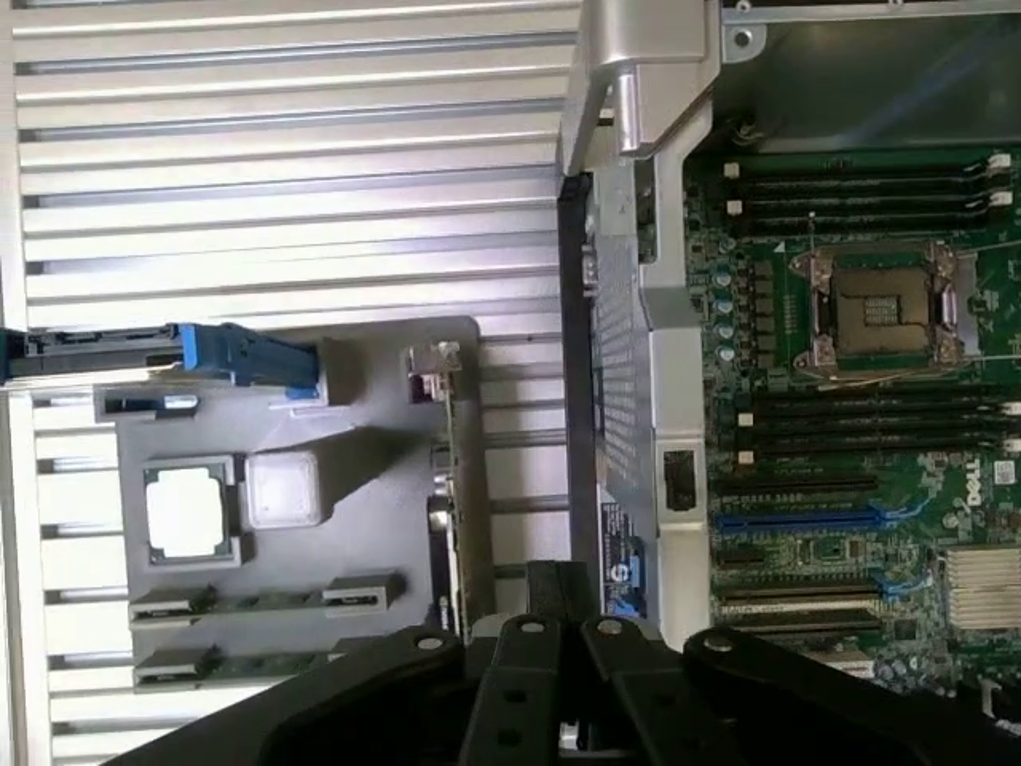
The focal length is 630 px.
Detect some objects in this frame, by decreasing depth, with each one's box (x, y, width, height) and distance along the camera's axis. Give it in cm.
green computer motherboard: [684, 147, 337, 558]; 35.3 cm
blue black plastic bracket: [0, 324, 319, 75]; 23.5 cm

